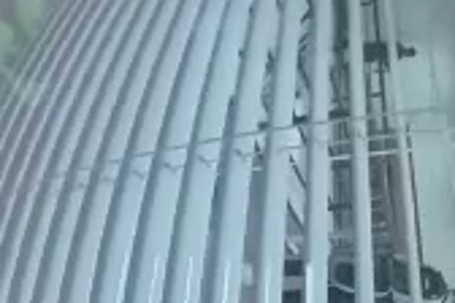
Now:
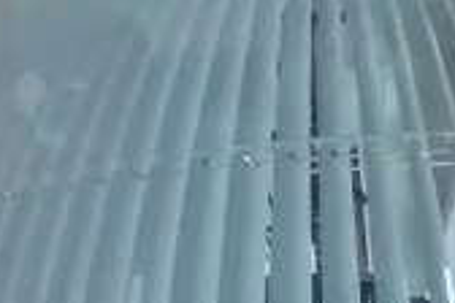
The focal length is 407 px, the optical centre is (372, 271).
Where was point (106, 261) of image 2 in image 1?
[141, 248]
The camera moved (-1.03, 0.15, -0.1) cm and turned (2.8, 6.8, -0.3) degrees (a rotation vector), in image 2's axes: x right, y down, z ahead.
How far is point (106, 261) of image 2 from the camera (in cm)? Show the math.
In image 1: (141, 248)
Lens distortion: too large to triangulate
Depth ≈ 16.8 cm
